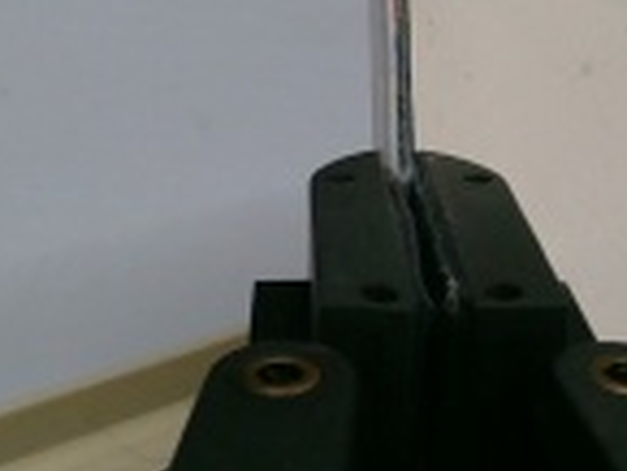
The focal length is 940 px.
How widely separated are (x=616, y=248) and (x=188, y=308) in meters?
0.121

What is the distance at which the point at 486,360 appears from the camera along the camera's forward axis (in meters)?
0.079

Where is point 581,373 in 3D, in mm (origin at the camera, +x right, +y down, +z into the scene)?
(21, 11, 73)

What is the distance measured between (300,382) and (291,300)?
23 mm

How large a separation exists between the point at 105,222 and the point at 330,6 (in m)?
0.162

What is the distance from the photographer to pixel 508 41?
18.7 cm

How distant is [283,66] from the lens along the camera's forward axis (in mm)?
345

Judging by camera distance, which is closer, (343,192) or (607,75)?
(343,192)

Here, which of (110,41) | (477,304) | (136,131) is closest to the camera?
(477,304)

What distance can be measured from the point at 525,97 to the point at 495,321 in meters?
0.111

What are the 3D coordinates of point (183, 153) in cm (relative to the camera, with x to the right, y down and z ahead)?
(-4.0, -2.6, 29.8)

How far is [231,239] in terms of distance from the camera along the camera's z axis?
0.275 meters

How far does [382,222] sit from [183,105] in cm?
22.9

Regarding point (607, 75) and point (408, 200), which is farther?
point (607, 75)

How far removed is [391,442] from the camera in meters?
0.081

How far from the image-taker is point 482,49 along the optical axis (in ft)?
0.603

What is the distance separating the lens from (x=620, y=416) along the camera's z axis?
6.7 cm

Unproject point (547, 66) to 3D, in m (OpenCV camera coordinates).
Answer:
(0.047, -0.034, 0.188)

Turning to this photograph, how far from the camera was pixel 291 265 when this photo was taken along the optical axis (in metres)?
0.273

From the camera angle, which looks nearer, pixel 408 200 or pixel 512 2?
pixel 408 200

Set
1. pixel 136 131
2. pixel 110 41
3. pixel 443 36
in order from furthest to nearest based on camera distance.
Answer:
pixel 110 41 > pixel 136 131 > pixel 443 36

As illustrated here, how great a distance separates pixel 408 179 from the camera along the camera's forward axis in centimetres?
10.6

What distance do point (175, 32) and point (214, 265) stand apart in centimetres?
11.7
